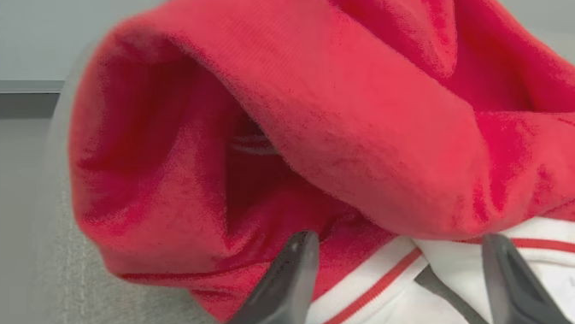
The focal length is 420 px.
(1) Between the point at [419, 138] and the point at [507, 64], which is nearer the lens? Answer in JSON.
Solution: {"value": "point at [419, 138]"}
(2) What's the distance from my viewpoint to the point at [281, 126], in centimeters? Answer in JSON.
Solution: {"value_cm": 9}
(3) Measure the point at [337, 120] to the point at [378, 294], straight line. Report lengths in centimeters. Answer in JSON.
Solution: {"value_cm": 7}
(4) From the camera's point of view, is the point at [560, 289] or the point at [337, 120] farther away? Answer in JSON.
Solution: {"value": "point at [560, 289]"}
